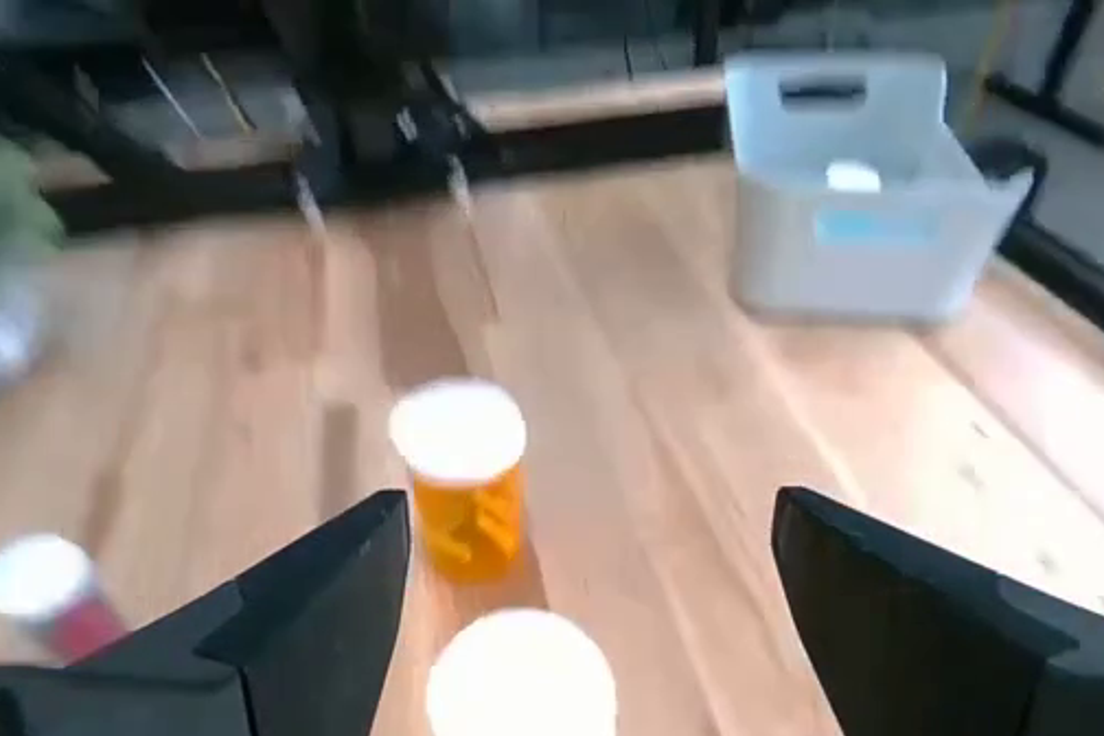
Operator: If the photo were rotated a quarter turn clockwise, would the white bin at (848,253) end up nearer the bottom or top?
Robot: bottom
Operator: If this photo were mirrored left to right, would the white bin at (848,253) end up on the left half?
Robot: yes
